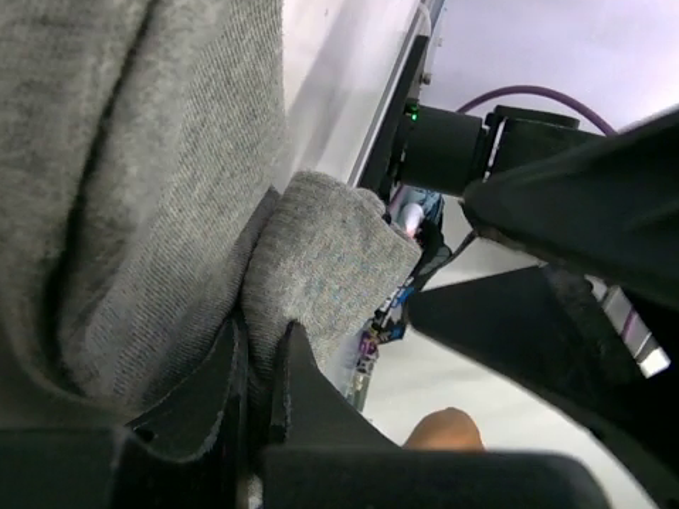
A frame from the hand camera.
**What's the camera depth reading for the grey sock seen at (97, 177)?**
0.075 m from the camera.

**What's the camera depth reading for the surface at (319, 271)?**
0.146 m from the camera.

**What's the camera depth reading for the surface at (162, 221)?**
0.101 m from the camera.

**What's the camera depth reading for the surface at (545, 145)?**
0.385 m from the camera.

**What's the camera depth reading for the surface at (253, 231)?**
0.142 m from the camera.

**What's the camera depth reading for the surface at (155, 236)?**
0.100 m from the camera.

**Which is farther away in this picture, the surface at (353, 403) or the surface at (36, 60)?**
The surface at (353, 403) is further away.

